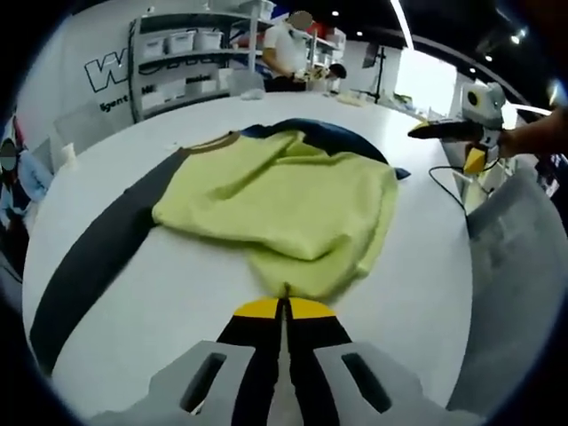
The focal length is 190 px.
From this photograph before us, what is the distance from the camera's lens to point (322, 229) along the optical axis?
0.606ft

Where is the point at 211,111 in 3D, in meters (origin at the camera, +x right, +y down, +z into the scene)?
(-0.296, -0.395, 0.616)

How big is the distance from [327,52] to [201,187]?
485.9cm

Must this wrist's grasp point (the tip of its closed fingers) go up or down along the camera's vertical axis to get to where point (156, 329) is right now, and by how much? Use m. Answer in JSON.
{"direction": "down", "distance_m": 0.037}

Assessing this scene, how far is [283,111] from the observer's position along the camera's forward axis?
61.7 cm

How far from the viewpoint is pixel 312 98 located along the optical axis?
3.491 feet

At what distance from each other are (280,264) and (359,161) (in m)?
0.238

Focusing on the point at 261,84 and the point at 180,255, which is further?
the point at 261,84

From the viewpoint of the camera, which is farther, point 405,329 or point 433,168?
point 433,168

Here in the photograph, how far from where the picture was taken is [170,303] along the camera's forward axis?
0.114m

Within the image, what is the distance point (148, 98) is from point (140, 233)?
2016 mm

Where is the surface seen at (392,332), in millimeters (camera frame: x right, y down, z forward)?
(83, 94, 109)

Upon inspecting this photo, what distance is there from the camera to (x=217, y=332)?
0.342ft

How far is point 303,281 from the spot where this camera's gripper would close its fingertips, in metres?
0.020

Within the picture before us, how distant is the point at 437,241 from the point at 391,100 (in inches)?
140.94

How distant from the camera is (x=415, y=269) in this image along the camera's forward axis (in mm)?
155

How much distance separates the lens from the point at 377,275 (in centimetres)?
15.0

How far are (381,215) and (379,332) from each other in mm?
139

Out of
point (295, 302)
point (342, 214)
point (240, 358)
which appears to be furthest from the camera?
point (342, 214)

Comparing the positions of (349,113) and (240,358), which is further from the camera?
(349,113)

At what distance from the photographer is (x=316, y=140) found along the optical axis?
0.974ft

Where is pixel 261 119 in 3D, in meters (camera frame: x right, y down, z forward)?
(-0.078, -0.277, 0.508)

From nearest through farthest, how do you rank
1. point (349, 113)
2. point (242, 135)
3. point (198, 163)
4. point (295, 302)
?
point (295, 302) < point (198, 163) < point (242, 135) < point (349, 113)

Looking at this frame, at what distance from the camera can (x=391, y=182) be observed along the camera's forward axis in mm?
267

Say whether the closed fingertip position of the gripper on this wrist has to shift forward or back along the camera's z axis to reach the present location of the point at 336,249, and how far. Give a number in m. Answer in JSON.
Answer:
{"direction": "forward", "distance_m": 0.031}

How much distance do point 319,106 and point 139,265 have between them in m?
0.927

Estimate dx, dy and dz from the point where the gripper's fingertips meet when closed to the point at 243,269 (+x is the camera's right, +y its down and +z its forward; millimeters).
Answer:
(-33, -4, 23)
